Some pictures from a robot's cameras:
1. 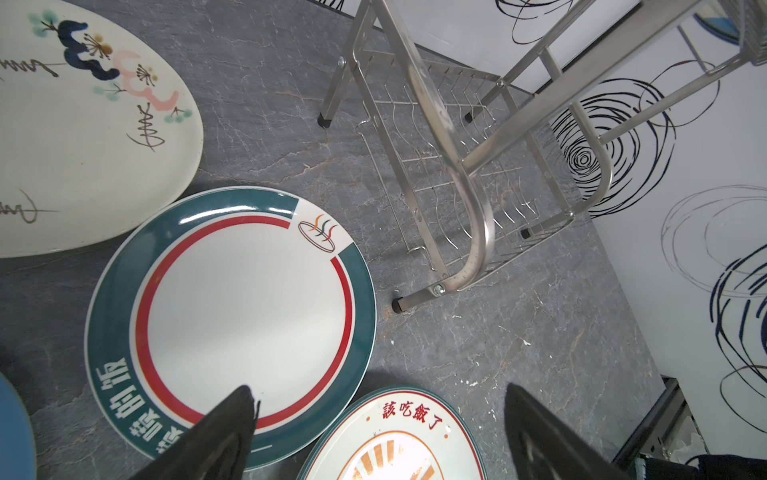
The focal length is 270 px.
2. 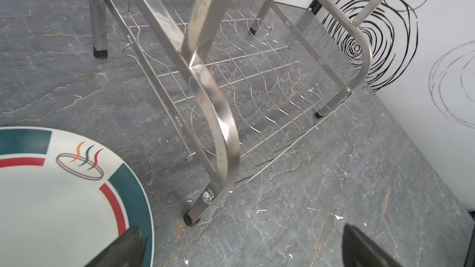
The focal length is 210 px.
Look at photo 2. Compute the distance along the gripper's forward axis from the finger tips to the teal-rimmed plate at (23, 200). Roughly 2.7 inches.
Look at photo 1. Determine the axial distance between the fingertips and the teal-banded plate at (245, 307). 4.6 inches in the pointing direction.
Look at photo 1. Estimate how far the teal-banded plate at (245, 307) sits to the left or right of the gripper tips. It comes to 4.4 inches to the left.
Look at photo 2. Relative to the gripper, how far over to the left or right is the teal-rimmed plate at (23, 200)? Best guess: 7.1 inches to the left.
